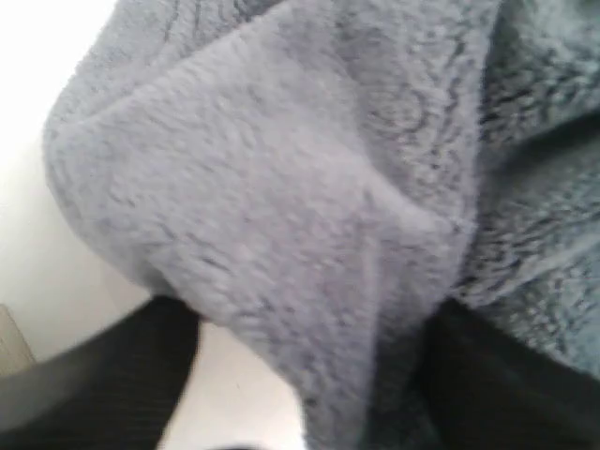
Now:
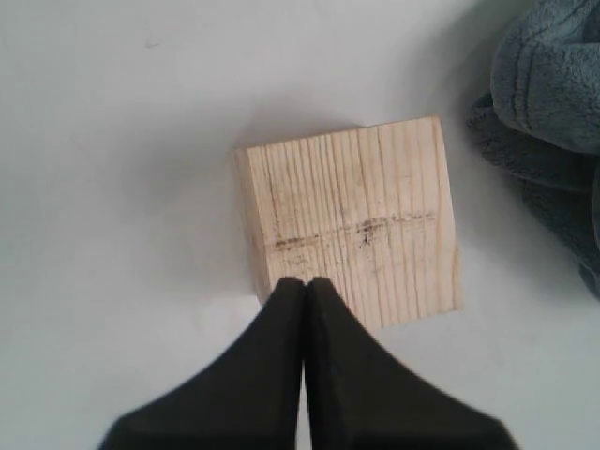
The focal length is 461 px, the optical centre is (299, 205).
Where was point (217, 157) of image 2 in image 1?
out of view
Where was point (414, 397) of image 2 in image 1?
on the gripper
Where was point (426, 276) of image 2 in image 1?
out of view
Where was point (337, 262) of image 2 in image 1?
out of view
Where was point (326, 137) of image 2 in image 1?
out of view
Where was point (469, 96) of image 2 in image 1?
hidden
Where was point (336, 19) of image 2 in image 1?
out of view
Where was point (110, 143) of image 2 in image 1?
out of view
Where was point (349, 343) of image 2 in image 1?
on the gripper
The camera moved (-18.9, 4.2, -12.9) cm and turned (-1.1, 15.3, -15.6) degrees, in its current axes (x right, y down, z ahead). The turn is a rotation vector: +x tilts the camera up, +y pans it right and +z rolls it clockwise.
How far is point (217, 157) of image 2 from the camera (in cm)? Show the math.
Match in image 1: out of view, so can't triangulate
Depth by eye ~ 24.6 cm
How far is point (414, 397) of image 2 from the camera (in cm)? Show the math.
Match in image 1: it moves with the camera, so can't triangulate
Depth by eye ~ 6.4 cm
